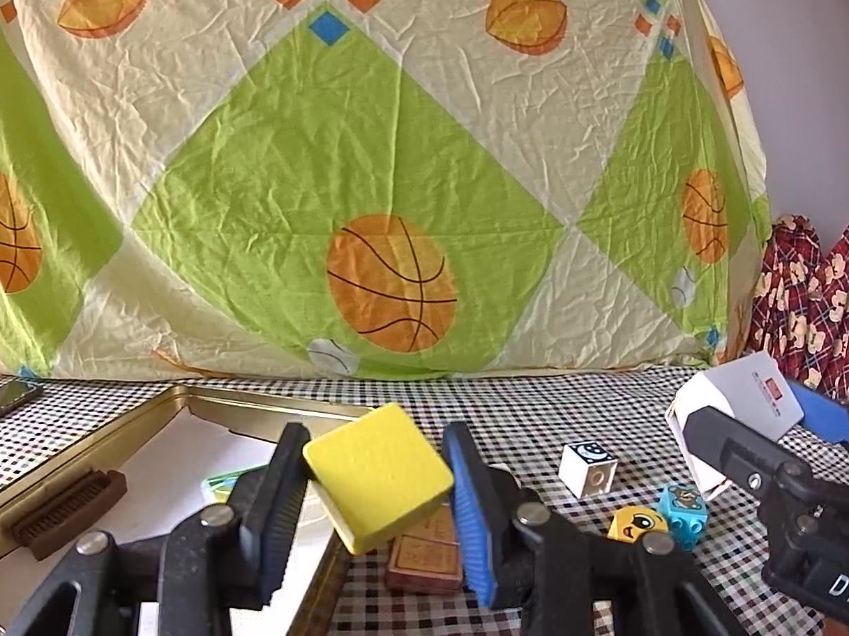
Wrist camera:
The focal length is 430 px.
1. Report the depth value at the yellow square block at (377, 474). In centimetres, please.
9.8 centimetres
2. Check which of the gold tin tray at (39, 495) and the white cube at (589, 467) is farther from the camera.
The white cube
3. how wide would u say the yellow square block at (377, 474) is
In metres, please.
0.030 metres
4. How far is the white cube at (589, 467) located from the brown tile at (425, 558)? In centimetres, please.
15.3 centimetres
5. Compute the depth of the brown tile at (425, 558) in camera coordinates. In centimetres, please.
21.3 centimetres
